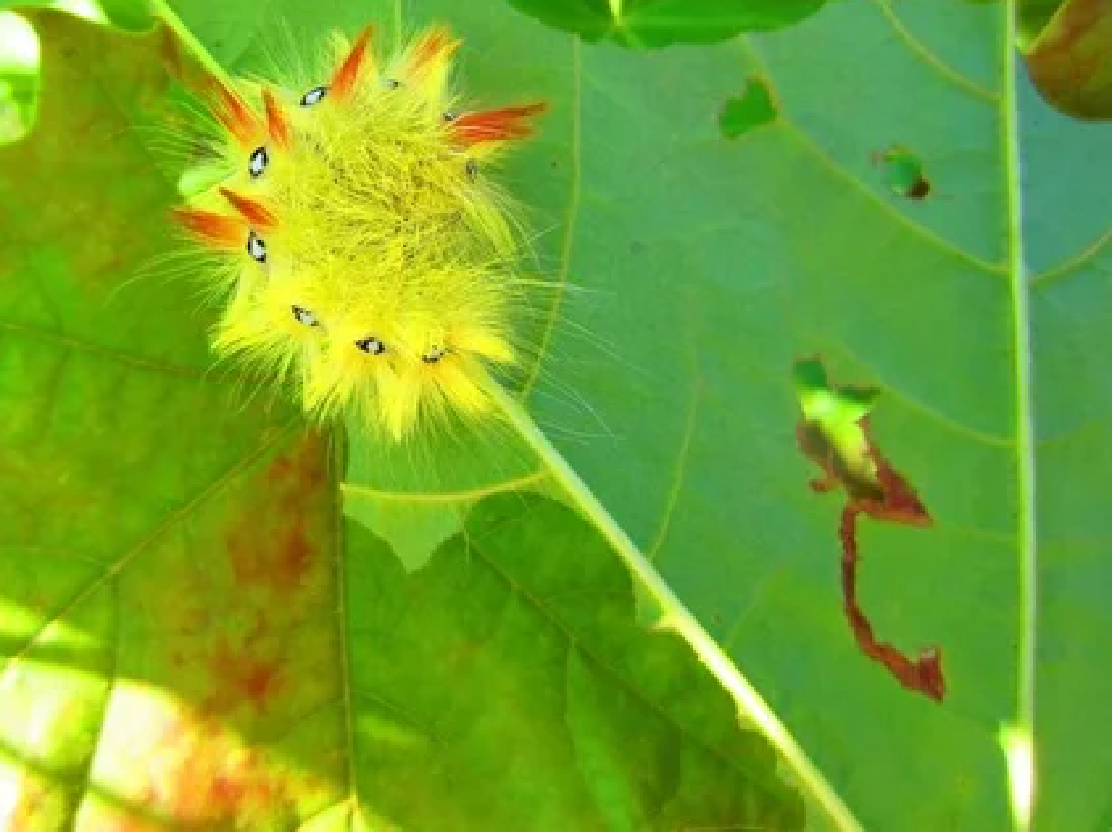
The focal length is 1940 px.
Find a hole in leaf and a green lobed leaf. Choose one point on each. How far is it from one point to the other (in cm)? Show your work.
Hole in leaf: at (862, 498), depth: about 14.6 cm
Green lobed leaf: at (151, 546), depth: about 14.7 cm
Offset across the image: about 5.4 cm
Depth offset = 14.7 - 14.6 = 0.1 cm
Straight-line distance = sqrt(offset across the image^2 + depth offset^2) = sqrt(5.4^2 + 0.1^2) = 5.4 cm
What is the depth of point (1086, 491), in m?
0.147
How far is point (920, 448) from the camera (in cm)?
14.7
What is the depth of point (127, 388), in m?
0.149
